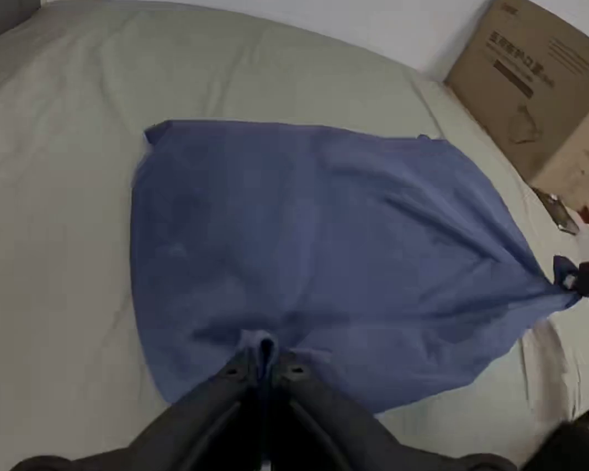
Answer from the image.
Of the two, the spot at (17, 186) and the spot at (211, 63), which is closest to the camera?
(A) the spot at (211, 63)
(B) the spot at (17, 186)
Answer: (B) the spot at (17, 186)
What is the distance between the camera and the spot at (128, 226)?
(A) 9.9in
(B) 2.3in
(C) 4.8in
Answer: (A) 9.9in
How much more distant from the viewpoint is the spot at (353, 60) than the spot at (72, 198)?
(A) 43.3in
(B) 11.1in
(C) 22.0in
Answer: (C) 22.0in
